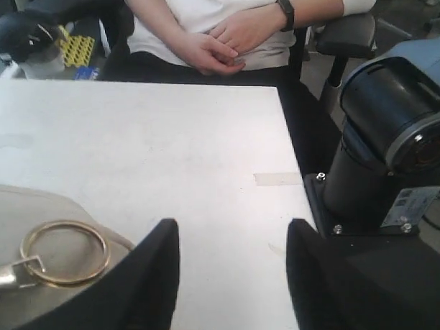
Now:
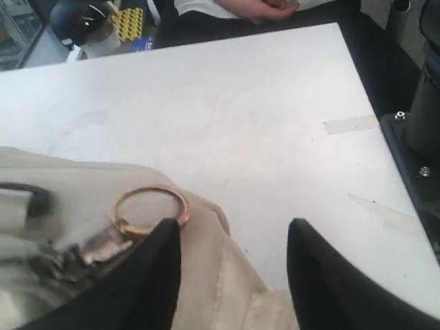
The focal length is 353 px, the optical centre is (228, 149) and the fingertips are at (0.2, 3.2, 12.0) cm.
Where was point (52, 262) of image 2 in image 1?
out of view
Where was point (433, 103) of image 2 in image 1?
[347, 169]
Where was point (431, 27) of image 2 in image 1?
[348, 105]
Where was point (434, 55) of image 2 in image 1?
[350, 128]
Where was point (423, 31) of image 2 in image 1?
[343, 107]
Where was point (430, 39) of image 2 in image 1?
[347, 115]
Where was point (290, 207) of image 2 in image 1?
[212, 252]
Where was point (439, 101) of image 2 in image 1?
[351, 168]
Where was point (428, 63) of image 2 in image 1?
[345, 134]
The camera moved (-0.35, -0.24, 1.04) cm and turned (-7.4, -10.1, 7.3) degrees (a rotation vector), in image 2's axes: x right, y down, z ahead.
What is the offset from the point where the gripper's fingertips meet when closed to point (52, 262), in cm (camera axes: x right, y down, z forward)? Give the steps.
Same point in image 1: out of view, so can't triangulate
Depth by eye ≈ 13.8 cm
Right of the camera = (x − centre x) × depth ÷ focal length = (52 − 228) × 13.8 ÷ 353 = -6.9 cm
Down from the camera = (y − centre y) × depth ÷ focal length = (262 − 149) × 13.8 ÷ 353 = 4.4 cm
From the fingertips = (right, down, depth) − fingertips = (-6.9, 4.4, 13.8) − (0.2, 3.2, 12.0) = (-7.1, 1.2, 1.8) cm
Would closing now pinch that exact spot? no
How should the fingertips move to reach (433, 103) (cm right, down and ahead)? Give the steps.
Same point in image 1: (347, 169)
Lens distortion: small, but the shift is too small to rely on once the turn is undone
Depth by eye ≈ 29.8 cm
Right of the camera ≈ 17.0 cm
Down from the camera ≈ -3.8 cm
From the fingertips = (right, down, depth) − fingertips = (17.0, -3.8, 29.8) − (0.2, 3.2, 12.0) = (16.8, -7.0, 17.8) cm
Would closing now pinch that exact spot? no
